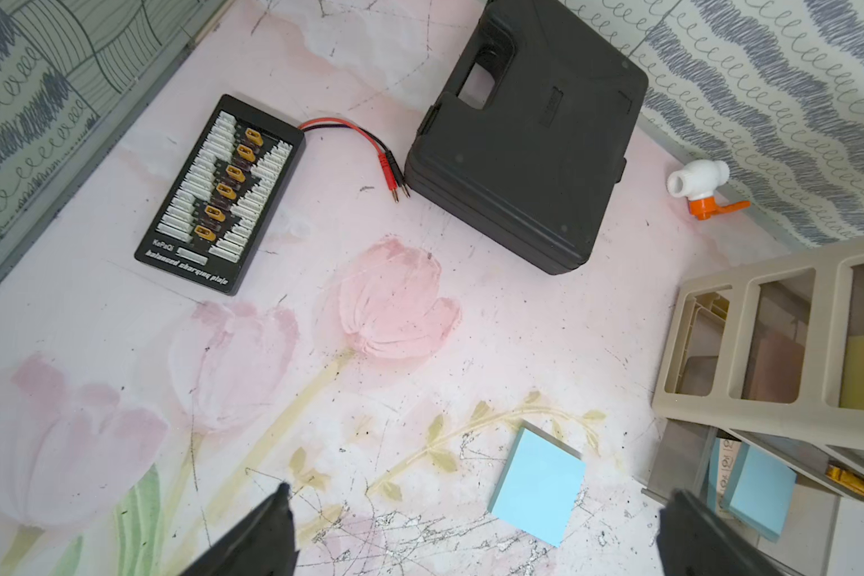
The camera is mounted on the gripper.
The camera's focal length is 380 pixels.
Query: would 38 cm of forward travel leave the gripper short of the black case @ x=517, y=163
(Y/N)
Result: N
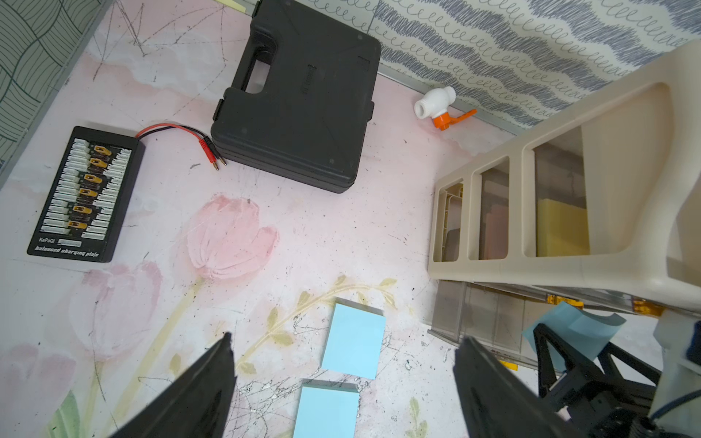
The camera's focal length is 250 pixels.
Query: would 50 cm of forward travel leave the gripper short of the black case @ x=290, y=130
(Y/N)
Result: N
